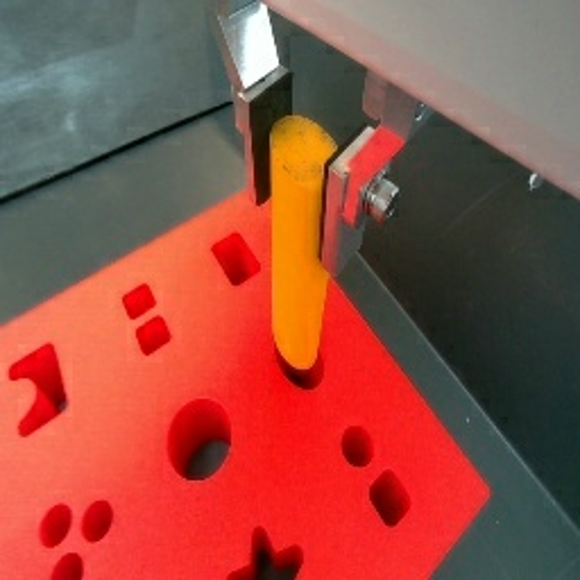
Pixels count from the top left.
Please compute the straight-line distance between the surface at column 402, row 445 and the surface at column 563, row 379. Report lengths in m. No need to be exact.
0.11 meters
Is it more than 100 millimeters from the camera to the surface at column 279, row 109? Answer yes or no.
yes
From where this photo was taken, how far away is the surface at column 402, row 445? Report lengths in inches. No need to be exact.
Close to 8 inches.
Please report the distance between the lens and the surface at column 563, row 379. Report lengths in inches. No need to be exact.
I'd estimate 8 inches.
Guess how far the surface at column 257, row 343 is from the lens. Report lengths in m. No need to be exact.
That's 0.22 meters.
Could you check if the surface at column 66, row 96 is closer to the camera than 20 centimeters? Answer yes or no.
no
